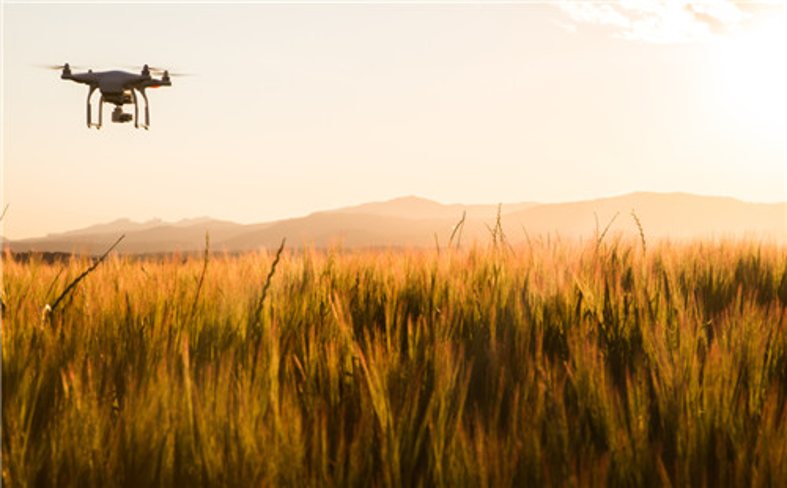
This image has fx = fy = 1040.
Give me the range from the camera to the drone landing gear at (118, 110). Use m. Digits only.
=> 2.9
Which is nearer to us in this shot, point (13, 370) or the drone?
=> point (13, 370)
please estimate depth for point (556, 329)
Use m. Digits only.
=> 1.5
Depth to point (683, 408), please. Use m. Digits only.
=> 1.3
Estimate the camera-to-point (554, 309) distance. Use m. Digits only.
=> 1.5
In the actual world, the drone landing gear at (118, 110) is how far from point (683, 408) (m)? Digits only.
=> 2.0
